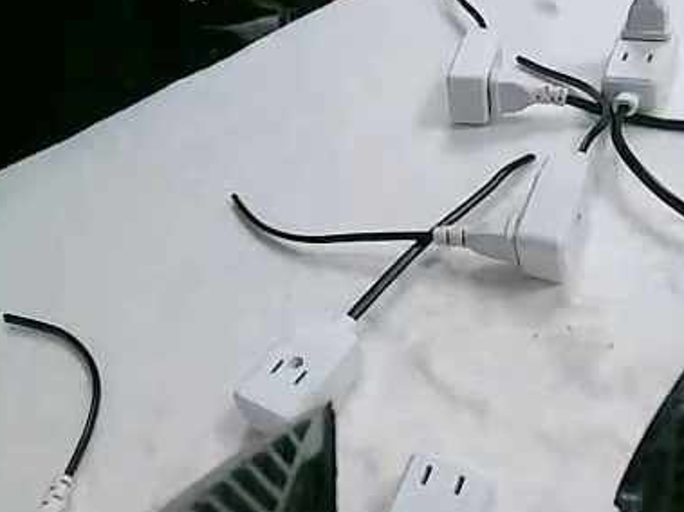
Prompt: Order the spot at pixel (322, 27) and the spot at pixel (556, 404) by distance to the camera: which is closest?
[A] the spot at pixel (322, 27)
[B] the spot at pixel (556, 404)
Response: [B] the spot at pixel (556, 404)

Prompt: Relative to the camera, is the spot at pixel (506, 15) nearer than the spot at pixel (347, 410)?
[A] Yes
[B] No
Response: [B] No

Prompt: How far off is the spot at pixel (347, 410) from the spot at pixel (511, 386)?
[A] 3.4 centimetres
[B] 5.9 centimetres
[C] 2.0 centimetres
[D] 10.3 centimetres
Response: [B] 5.9 centimetres

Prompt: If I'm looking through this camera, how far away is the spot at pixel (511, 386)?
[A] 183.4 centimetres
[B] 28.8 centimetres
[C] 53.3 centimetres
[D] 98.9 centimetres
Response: [B] 28.8 centimetres

